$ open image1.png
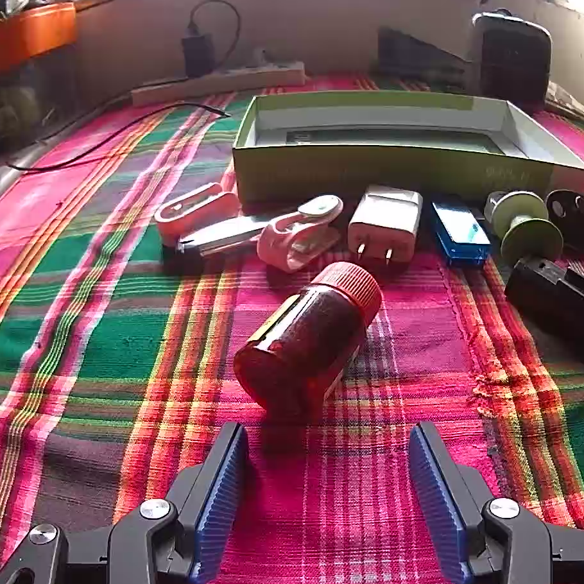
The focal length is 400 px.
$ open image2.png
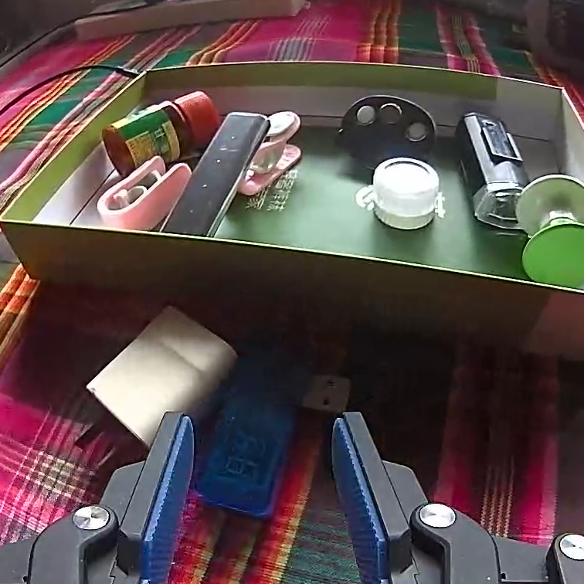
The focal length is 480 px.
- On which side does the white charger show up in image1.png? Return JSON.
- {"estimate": "right"}
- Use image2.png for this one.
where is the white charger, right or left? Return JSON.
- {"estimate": "left"}
